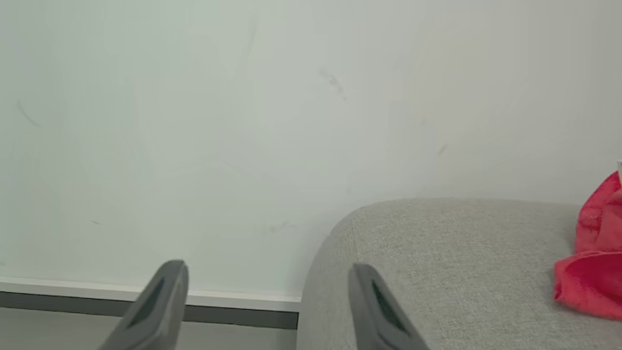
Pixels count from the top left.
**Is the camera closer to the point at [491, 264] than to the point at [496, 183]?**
yes

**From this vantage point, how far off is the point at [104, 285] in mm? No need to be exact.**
672 millimeters

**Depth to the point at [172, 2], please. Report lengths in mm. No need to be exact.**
517 millimeters

